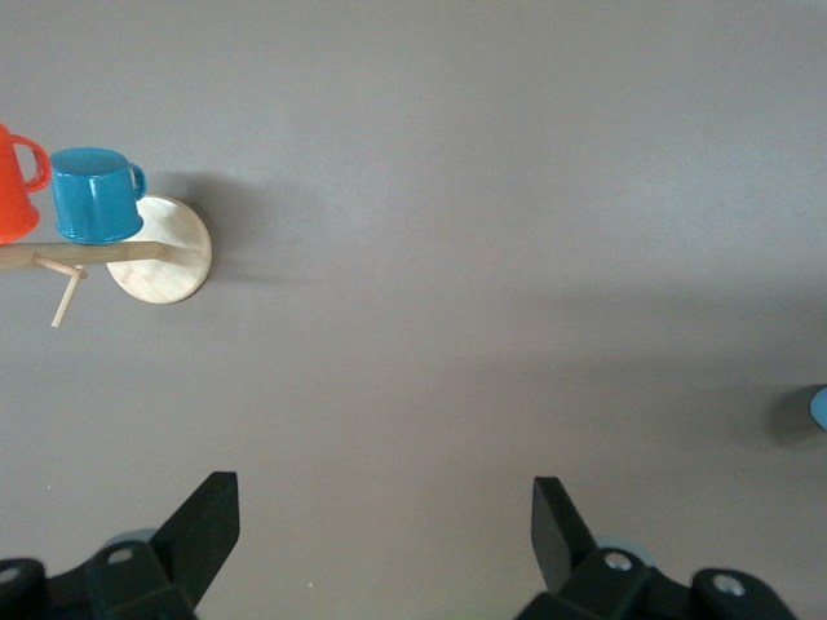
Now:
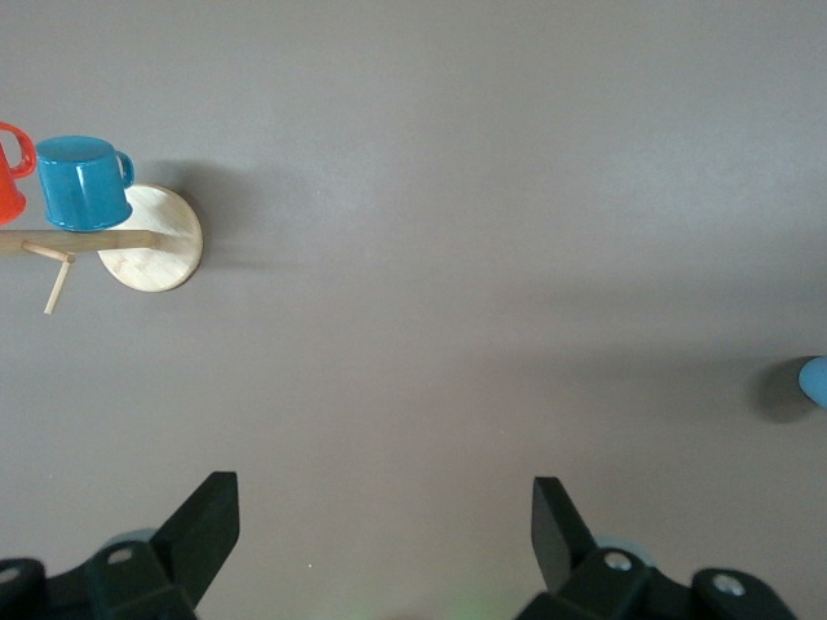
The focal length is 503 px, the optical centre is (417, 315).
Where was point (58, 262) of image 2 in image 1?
[67, 277]
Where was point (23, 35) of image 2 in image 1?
[39, 44]
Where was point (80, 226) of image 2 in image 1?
[91, 239]
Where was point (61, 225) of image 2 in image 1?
[72, 237]
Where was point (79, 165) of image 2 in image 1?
[92, 178]
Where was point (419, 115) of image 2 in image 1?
[434, 133]
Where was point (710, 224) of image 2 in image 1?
[723, 249]
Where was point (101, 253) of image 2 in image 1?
[109, 265]
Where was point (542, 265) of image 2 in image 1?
[553, 286]
